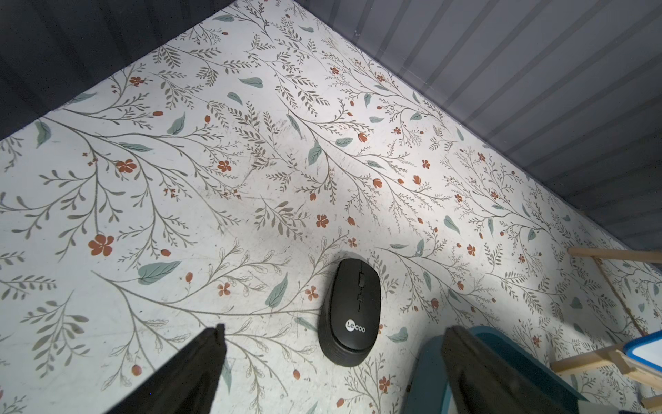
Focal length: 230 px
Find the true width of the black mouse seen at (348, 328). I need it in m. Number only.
0.059

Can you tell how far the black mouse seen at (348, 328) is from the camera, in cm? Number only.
22.0

